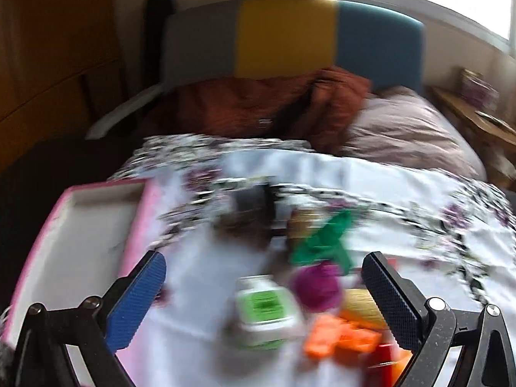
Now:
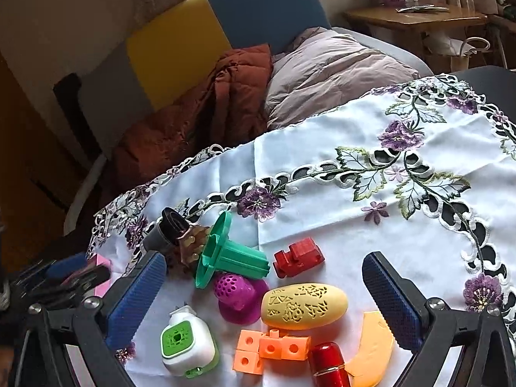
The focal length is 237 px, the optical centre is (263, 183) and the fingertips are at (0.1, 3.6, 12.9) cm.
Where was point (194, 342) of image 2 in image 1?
[288, 315]
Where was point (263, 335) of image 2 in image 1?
[341, 324]
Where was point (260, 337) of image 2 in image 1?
[339, 324]
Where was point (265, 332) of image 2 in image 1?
[341, 321]
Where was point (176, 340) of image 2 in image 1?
[263, 307]
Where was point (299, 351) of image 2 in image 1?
[368, 345]
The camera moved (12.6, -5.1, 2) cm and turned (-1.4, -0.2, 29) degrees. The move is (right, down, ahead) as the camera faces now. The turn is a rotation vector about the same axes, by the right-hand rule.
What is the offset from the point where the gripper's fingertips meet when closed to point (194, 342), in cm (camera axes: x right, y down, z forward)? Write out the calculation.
Match in image 1: (288, 315)
Lens distortion: too large to triangulate
Depth ~ 15.6 cm
Right of the camera ~ -5.8 cm
Down from the camera ~ 13.1 cm
From the fingertips = (right, down, depth) - fingertips = (-5.8, 13.1, 15.6) - (0.1, 3.6, 12.9) = (-5.9, 9.5, 2.7) cm
Between the fingers? no
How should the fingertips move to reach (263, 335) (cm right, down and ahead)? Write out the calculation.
Match in image 1: (341, 324)
Lens distortion: too large to triangulate
Depth ~ 16.6 cm
Right of the camera ~ -0.1 cm
Down from the camera ~ 12.6 cm
From the fingertips = (right, down, depth) - fingertips = (-0.1, 12.6, 16.6) - (0.1, 3.6, 12.9) = (-0.2, 9.0, 3.7) cm
Between the fingers? no
